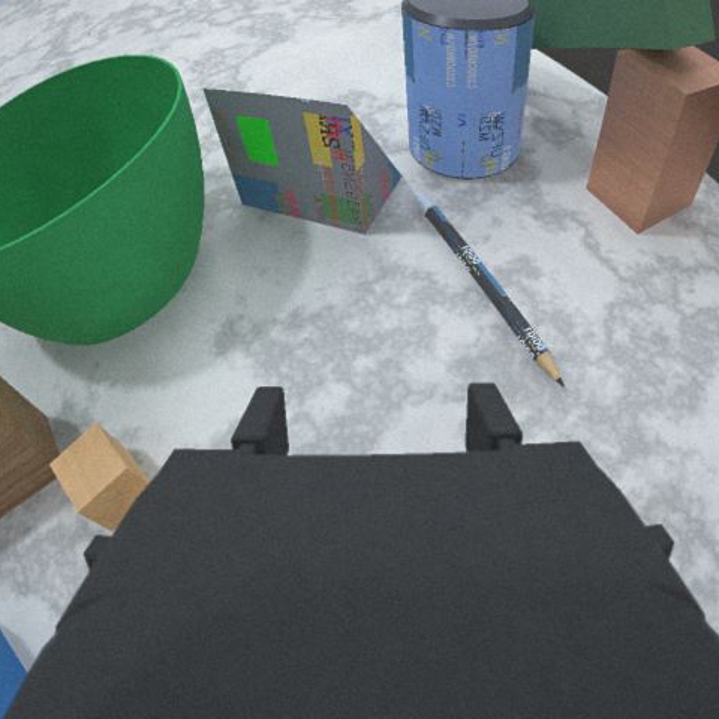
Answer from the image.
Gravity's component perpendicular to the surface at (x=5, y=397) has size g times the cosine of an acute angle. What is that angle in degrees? 90 degrees
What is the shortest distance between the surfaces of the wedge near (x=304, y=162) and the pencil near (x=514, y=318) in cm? 1.8 cm
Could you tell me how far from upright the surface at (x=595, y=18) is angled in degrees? 0 degrees
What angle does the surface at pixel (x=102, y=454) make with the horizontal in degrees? 0 degrees
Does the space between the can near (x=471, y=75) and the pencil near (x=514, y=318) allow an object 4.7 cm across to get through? no
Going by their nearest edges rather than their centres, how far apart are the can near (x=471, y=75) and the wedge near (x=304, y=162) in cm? 1.4 cm
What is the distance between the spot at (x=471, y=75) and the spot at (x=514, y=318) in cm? 13.1 cm
